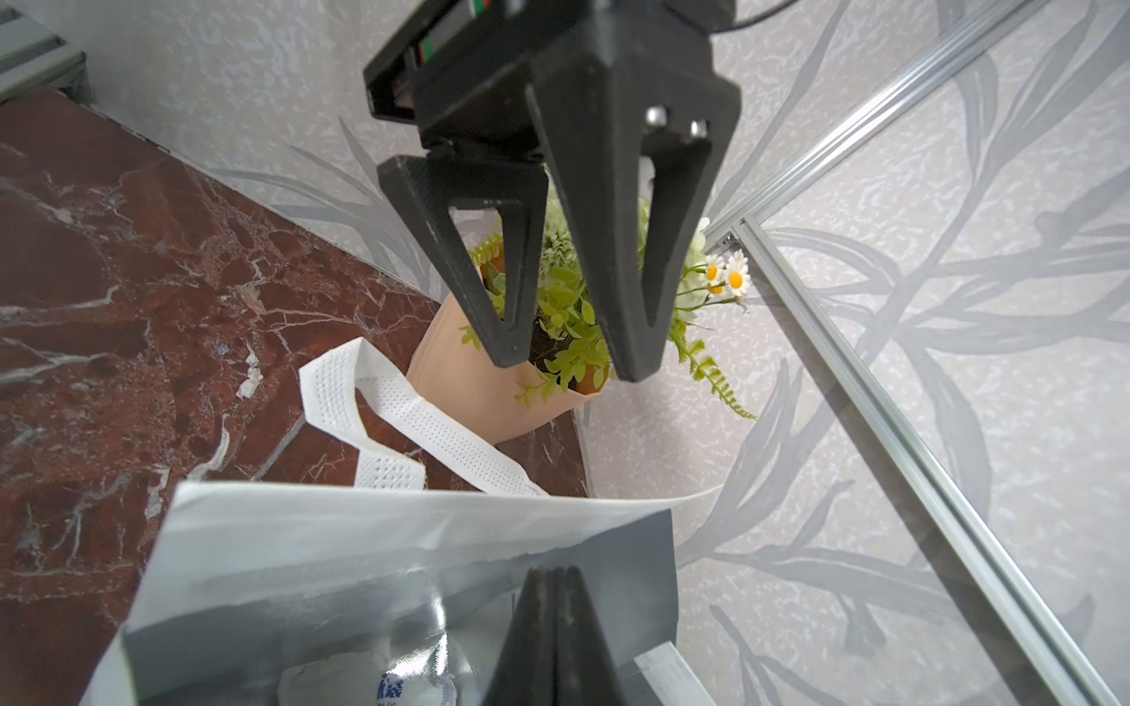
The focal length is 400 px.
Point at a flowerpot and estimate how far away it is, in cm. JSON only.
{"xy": [457, 378], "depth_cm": 40.7}
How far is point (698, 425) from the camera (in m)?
0.59
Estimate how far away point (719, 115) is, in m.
0.11
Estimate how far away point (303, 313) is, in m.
0.43
